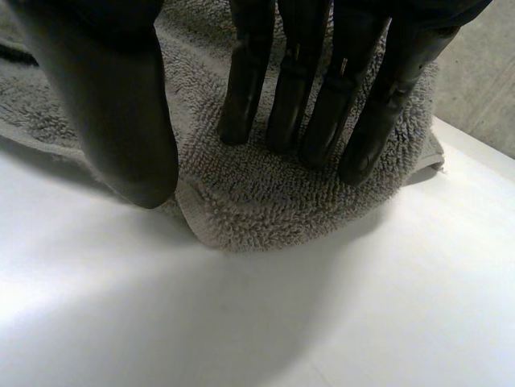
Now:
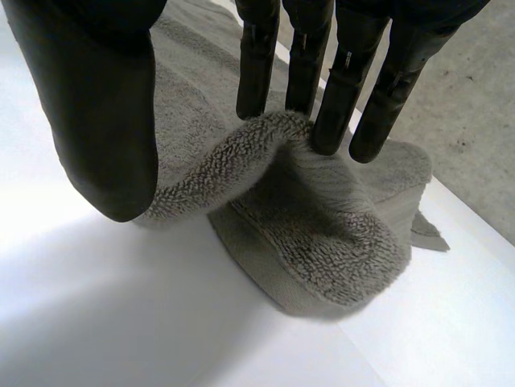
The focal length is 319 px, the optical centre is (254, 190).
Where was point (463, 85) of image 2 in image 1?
out of view
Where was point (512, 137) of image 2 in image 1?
out of view
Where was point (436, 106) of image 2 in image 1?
out of view
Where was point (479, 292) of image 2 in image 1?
out of view
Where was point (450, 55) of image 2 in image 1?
out of view
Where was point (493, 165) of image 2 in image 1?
out of view
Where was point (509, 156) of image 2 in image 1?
out of view
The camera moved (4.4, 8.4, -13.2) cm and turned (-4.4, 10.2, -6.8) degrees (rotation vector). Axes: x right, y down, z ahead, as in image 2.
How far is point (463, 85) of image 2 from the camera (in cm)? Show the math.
Same point in image 1: out of view, so can't triangulate
Depth by eye ≈ 57.2 cm
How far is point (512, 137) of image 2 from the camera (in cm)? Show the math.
Same point in image 1: out of view, so can't triangulate
Depth by eye ≈ 54.1 cm
